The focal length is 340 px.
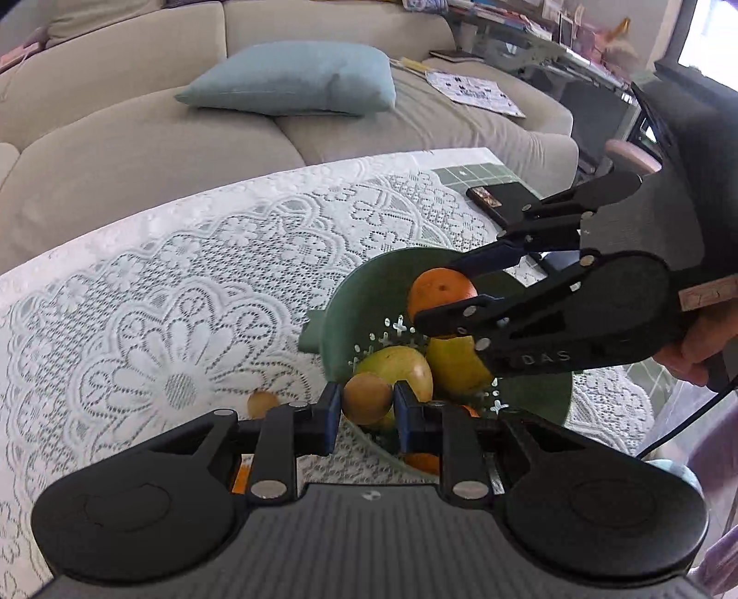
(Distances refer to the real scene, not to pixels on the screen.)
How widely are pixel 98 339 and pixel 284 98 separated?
54.3 cm

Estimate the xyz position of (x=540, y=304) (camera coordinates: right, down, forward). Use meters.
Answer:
(0.072, -0.001, 0.134)

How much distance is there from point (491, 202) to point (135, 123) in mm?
731

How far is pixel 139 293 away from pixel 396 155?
0.458m

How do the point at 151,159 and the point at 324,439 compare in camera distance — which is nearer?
the point at 324,439

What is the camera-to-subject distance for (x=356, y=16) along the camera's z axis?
3.002ft

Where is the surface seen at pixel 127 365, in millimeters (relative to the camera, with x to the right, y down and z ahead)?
(-225, 54, 259)

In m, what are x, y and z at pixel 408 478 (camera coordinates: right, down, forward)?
(0.030, 0.134, 0.244)

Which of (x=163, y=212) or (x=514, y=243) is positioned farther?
(x=163, y=212)

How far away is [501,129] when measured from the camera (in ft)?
2.607

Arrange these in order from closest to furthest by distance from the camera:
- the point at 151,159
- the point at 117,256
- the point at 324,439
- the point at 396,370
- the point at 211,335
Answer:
1. the point at 324,439
2. the point at 396,370
3. the point at 211,335
4. the point at 117,256
5. the point at 151,159

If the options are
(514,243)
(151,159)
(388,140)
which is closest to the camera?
(514,243)

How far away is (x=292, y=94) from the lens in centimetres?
56.0

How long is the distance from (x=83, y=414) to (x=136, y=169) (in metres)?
0.413

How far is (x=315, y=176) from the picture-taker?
1.573 feet

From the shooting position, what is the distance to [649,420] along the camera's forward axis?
0.995 ft

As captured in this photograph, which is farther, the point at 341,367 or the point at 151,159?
the point at 151,159

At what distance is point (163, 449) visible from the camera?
70 millimetres

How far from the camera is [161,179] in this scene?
1.419 feet

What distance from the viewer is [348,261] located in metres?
0.381

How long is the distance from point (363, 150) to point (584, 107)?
1.854 m

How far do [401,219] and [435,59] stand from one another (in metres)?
1.115

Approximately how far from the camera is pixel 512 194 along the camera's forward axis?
20.63 inches
